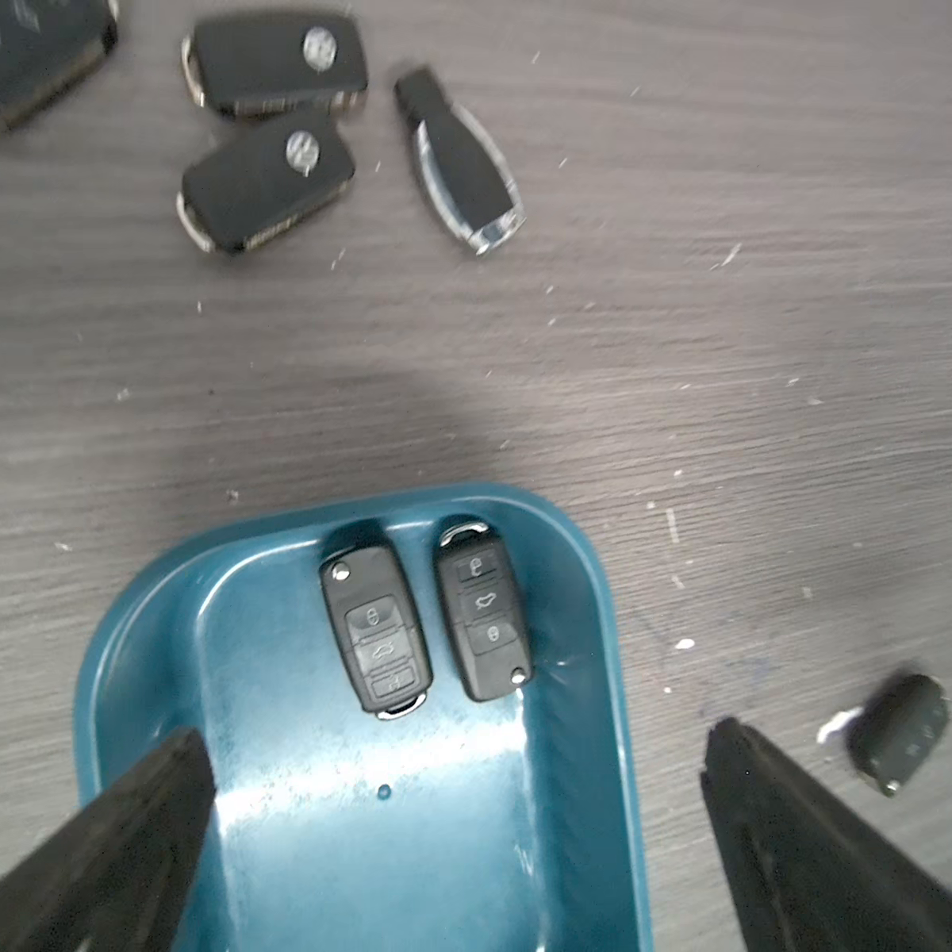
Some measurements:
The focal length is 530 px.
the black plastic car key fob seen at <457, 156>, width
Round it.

Around 4 cm

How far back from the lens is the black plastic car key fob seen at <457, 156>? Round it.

Around 23 cm

